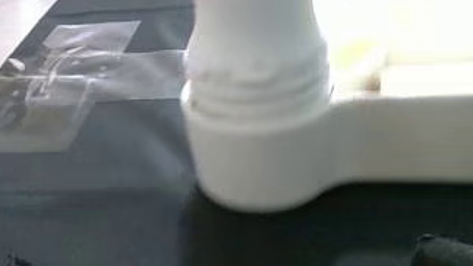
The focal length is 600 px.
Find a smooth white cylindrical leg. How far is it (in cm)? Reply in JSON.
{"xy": [257, 94], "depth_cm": 21.2}
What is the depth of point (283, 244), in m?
0.219
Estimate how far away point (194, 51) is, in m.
0.220
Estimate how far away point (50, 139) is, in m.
0.298
